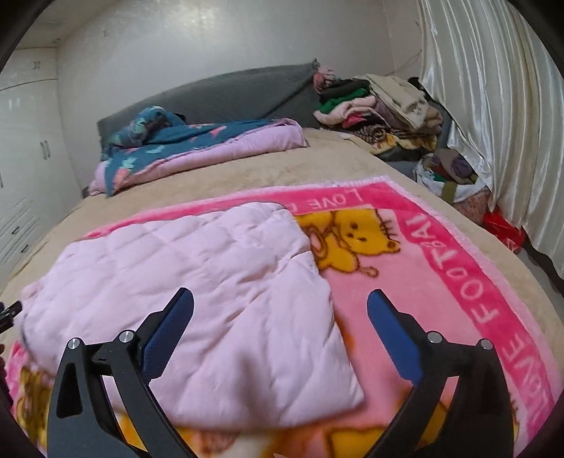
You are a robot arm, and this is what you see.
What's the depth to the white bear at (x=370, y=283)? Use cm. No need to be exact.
There isn't a white bear in this view.

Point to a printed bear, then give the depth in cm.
(x=353, y=236), 36 centimetres

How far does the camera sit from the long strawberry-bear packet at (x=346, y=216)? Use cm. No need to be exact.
There isn't a long strawberry-bear packet in this view.

